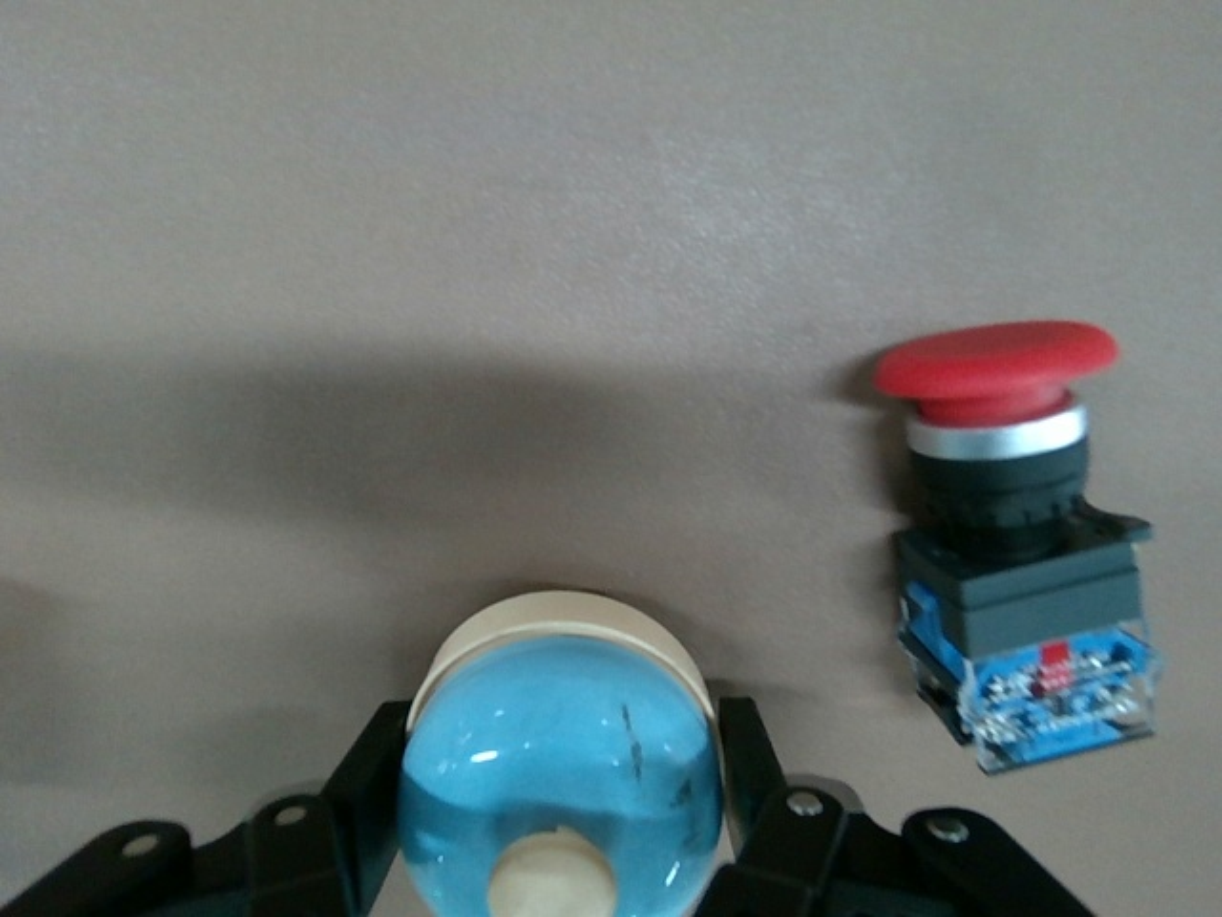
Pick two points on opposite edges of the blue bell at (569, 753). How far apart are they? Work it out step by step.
Real span ≈ 5.5 cm
Opposite edges: (403, 753), (720, 753)
Span in the image = 720 - 403 = 317 px
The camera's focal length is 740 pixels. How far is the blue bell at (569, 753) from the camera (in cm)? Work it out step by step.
Depth = focal length * real span / span in the image = 740 * 5.5 / 317 = 12.8 cm
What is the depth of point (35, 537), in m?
0.147
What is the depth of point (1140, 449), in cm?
14.9
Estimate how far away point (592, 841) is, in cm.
11.6
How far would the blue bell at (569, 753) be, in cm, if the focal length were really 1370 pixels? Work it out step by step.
Depth = focal length * real span / span in the image = 1370 * 5.5 / 317 = 23.8 cm
